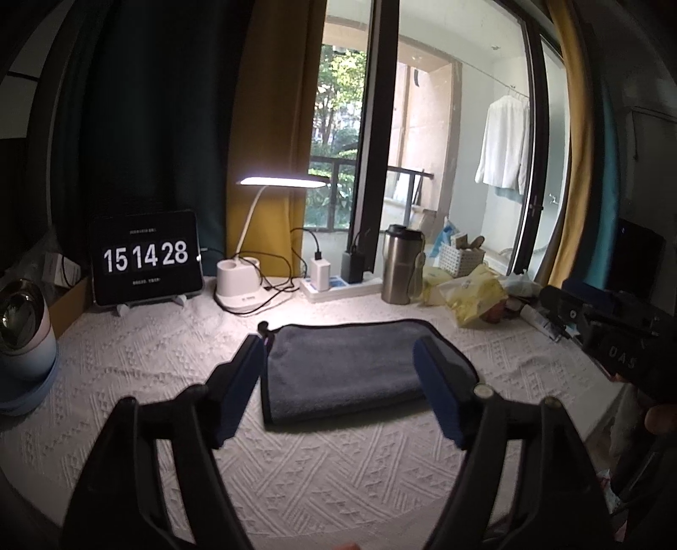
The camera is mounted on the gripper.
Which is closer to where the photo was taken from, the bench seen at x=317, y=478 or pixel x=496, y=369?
The bench seen at x=317, y=478 is closer.

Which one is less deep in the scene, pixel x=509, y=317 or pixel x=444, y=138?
Pixel x=509, y=317 is the nearer one.

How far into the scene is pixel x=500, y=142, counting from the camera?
Roughly 147.5 cm.

